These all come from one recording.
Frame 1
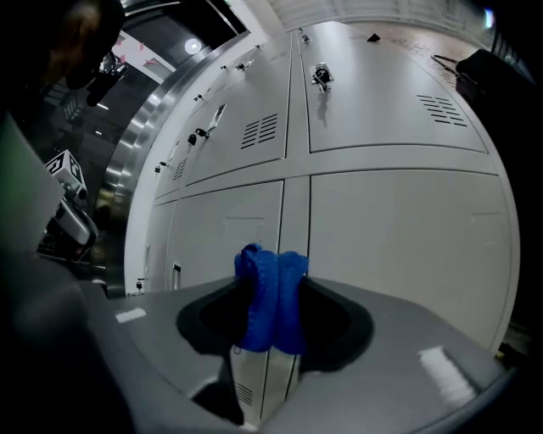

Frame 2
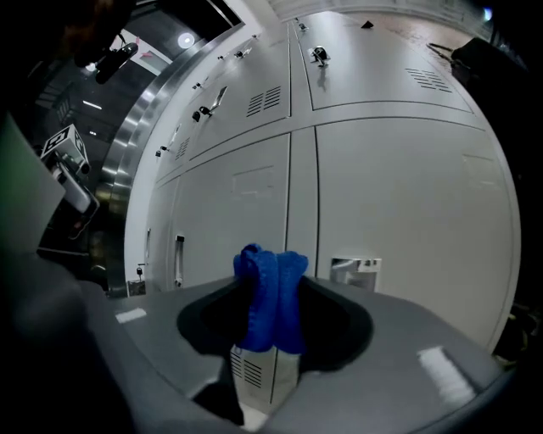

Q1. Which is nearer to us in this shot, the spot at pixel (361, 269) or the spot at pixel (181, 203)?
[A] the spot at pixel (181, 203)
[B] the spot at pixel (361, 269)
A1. [B]

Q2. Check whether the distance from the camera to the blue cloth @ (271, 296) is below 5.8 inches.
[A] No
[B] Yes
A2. [B]

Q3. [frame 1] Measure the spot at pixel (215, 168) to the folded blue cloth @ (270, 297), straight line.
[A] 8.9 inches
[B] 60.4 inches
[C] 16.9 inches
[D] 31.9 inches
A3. [A]

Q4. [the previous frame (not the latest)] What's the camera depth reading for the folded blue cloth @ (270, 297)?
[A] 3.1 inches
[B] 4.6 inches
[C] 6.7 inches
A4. [A]

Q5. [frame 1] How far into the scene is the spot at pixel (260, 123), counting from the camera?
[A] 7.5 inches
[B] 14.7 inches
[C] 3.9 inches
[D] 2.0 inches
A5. [A]

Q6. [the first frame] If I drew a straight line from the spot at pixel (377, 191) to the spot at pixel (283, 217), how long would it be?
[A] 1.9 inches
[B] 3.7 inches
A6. [B]

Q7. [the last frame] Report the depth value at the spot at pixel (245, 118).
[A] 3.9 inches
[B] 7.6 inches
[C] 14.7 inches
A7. [B]

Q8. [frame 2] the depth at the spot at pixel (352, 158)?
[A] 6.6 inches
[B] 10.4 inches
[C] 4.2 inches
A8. [C]

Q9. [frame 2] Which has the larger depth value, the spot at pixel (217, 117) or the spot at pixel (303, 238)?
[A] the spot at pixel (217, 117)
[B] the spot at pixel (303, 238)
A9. [A]

